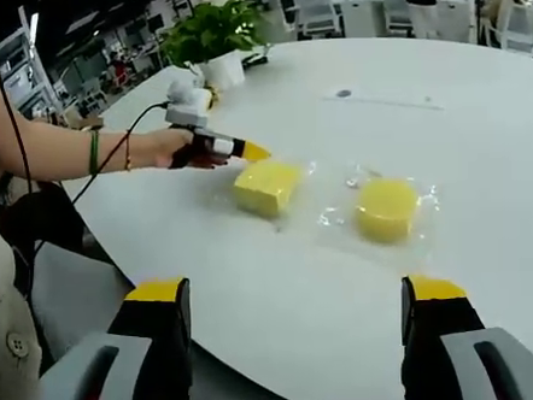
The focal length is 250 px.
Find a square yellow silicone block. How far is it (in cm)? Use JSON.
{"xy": [267, 184], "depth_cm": 37.0}
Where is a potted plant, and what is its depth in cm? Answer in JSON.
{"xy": [215, 35], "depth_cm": 68.0}
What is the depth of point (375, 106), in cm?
53.9
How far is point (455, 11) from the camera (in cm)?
203.8
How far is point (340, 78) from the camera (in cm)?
69.5
